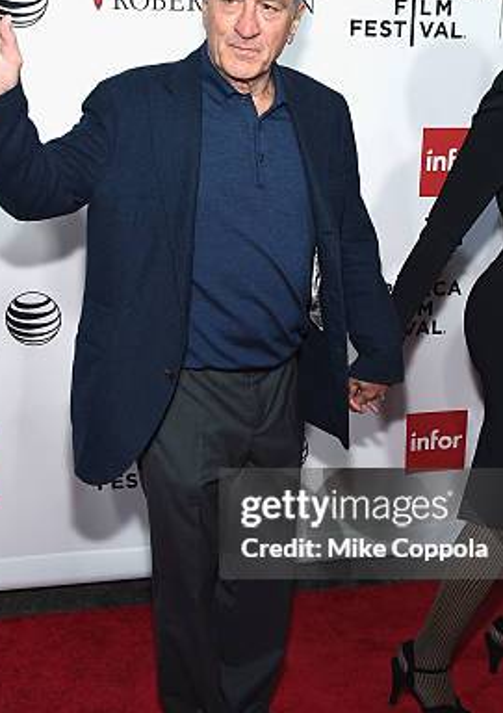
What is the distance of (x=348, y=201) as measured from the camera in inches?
83.1

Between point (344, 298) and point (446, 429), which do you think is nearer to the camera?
point (344, 298)

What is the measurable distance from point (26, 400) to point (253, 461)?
0.97 meters

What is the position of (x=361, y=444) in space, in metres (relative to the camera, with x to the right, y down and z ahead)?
(0.32, 0.26, 3.10)

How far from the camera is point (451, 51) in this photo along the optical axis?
111 inches

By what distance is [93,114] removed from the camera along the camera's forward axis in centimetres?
186

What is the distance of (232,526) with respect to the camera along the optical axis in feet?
7.06

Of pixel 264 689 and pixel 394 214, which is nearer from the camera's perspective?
pixel 264 689

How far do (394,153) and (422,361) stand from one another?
0.61 m

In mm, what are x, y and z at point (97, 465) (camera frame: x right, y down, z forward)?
(-286, 202, 1985)

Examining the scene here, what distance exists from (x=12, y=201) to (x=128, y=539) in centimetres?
155

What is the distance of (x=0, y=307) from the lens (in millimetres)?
2777

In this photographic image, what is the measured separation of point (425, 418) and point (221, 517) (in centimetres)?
119

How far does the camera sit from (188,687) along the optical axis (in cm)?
216

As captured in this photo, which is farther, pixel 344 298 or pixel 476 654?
pixel 476 654

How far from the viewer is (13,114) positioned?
1611 mm

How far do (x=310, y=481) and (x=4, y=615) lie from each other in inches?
36.9

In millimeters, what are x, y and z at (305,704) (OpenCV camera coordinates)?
(129, 831, 2545)

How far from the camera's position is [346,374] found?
217 centimetres

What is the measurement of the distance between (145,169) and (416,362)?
4.69ft

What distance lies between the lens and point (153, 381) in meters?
1.91
